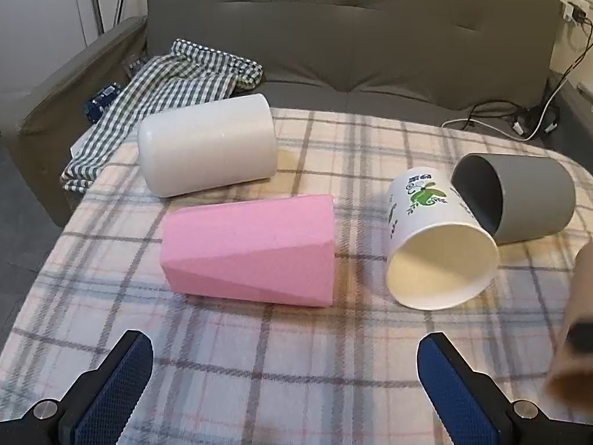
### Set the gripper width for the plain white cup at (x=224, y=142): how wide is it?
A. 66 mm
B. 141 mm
A

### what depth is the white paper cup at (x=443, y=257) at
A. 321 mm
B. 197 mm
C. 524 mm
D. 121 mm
B

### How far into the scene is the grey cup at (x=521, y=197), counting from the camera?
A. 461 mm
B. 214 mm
B

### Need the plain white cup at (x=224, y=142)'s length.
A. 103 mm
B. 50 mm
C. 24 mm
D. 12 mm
A

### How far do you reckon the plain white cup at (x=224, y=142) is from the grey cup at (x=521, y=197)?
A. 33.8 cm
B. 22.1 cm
B

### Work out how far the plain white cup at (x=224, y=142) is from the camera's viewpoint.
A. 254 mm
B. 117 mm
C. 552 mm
A

